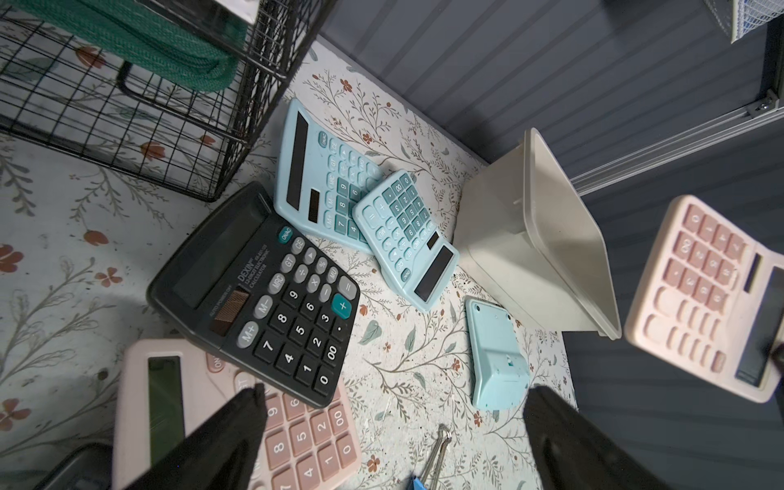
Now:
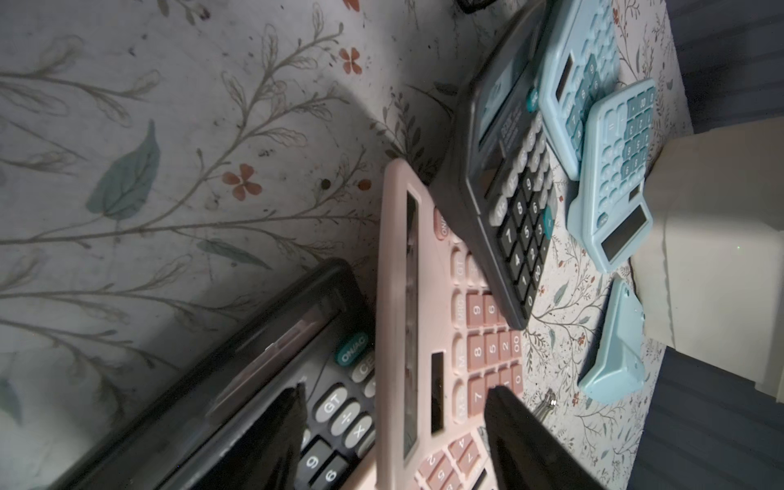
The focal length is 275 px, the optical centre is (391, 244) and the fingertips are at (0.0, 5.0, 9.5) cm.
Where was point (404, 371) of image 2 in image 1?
out of view
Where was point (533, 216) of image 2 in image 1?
[308, 314]
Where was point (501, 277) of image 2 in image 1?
[272, 379]
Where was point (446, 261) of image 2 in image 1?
[227, 386]
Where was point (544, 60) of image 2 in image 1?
[277, 211]
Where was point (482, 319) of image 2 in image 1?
[285, 416]
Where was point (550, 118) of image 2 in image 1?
[316, 233]
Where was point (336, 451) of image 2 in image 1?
out of view
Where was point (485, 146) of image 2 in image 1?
[208, 301]
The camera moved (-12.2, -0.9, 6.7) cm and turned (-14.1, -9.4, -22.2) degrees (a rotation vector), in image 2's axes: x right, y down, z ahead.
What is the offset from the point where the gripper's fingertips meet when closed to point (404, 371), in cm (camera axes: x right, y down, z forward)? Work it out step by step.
In image 1: out of view, so can't triangulate
Estimated depth ≈ 10.3 cm
Right of the camera ≈ 0.5 cm
Down from the camera ≈ 4.5 cm
Offset = (right, down, depth) − fingertips = (0.5, 4.5, 10.3) − (0.0, 5.0, 9.5) = (0.5, -0.5, 0.8) cm
Between the fingers? maybe
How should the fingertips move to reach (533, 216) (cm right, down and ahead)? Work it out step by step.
In image 1: (308, 314)
Lens distortion: small
With the camera's turn undone = (308, 314) rotated by (14.1, 9.4, 22.2) degrees = (349, 219)
Shift in x = 349 − 533 = -184 px
Pixels from centre = 349 − 391 = -42 px
Depth = (focal length × move right − pixels from centre × move ahead) ÷ shift = (275 × (-12.2) − (-42) × 6.7) ÷ (-184) = (-3355 − (-281.4)) ÷ (-184) = -3073.6 ÷ (-184) = 16.7 cm
Right of the camera = (x − centre x) × depth ÷ focal length = (533 − 391) × 16.7 ÷ 275 = 8.6 cm
Down from the camera = (y − centre y) × depth ÷ focal length = (216 − 244) × 16.7 ÷ 275 = -1.7 cm
Offset = (right, down, depth) − fingertips = (8.6, -1.7, 16.7) − (0.0, 5.0, 9.5) = (8.6, -6.7, 7.2) cm
Between the fingers? no
